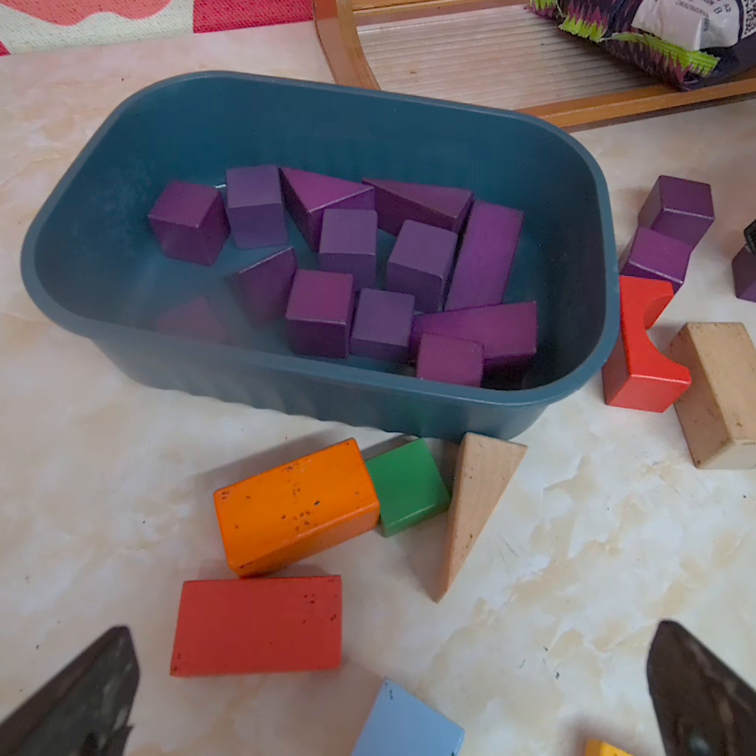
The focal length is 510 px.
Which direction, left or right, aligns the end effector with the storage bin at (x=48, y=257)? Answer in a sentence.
Pretty sure it's left.
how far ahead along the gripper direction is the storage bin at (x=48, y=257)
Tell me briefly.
Still 0.143 m.
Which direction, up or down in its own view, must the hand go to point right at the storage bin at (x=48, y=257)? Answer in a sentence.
Head up to aim at the storage bin at (x=48, y=257).
